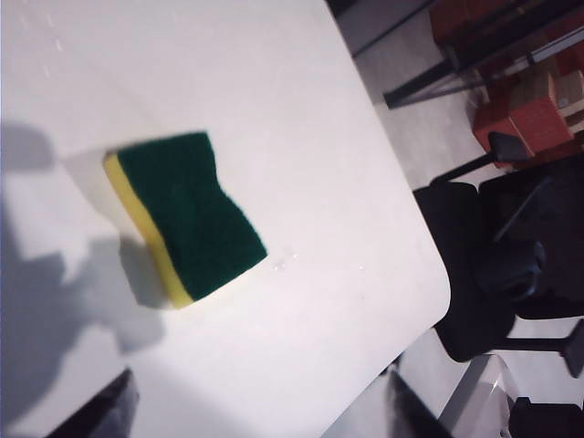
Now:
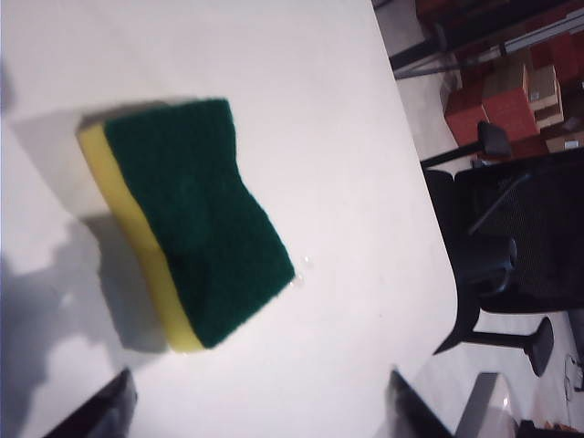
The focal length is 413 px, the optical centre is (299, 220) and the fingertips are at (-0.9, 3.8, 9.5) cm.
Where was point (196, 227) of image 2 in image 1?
[184, 219]
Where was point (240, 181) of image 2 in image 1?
[218, 187]
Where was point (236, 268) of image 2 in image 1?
[216, 247]
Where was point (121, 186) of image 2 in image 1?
[131, 193]
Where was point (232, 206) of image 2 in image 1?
[212, 205]
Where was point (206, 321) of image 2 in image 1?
[192, 281]
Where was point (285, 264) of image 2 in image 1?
[257, 246]
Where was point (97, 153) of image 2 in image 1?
[115, 174]
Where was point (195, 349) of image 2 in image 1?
[186, 301]
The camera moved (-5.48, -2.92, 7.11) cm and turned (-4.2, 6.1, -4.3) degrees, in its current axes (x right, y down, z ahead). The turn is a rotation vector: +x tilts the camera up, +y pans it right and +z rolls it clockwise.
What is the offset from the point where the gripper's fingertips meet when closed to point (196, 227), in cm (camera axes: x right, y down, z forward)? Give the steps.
Match in image 1: (184, 219)
Lens distortion: small
Without the rotation = (184, 219) rotated by (4.2, -6.1, 4.3) degrees = (136, 177)
Disparity in x = 136 − 196 = -60 px
Pixels from centre = 136 − 299 = -163 px
Depth = (focal length × move right − pixels from centre × move ahead) ÷ disparity = (413 × (-5.48) − (-163) × 7.11) ÷ (-60) = (-2263.24 − (-1158.93)) ÷ (-60) = -1104.31 ÷ (-60) = 18.4 cm
Right of the camera = (x − centre x) × depth ÷ focal length = (196 − 299) × 18.4 ÷ 413 = -4.6 cm
Down from the camera = (y − centre y) × depth ÷ focal length = (227 − 220) × 18.4 ÷ 413 = 0.3 cm
Offset = (right, down, depth) − fingertips = (-4.6, 0.3, 18.4) − (-0.9, 3.8, 9.5) = (-3.7, -3.5, 8.9) cm
Would the fingertips close on that exact spot? no
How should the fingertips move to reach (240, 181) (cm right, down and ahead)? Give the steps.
Match in image 1: (218, 187)
Lens distortion: small
Without the rotation = (218, 187) rotated by (4.2, -6.1, 4.3) degrees = (174, 147)
Disparity in x = 174 − 240 = -66 px
Pixels from centre = 174 − 299 = -125 px
Depth = (focal length × move right − pixels from centre × move ahead) ÷ disparity = (413 × (-5.48) − (-125) × 7.11) ÷ (-66) = (-2263.24 − (-888.75)) ÷ (-66) = -1374.49 ÷ (-66) = 20.8 cm
Right of the camera = (x − centre x) × depth ÷ focal length = (240 − 299) × 20.8 ÷ 413 = -3.0 cm
Down from the camera = (y − centre y) × depth ÷ focal length = (181 − 220) × 20.8 ÷ 413 = -2.0 cm
Offset = (right, down, depth) − fingertips = (-3.0, -2.0, 20.8) − (-0.9, 3.8, 9.5) = (-2.1, -5.8, 11.3) cm
Would the fingertips close on that exact spot? no
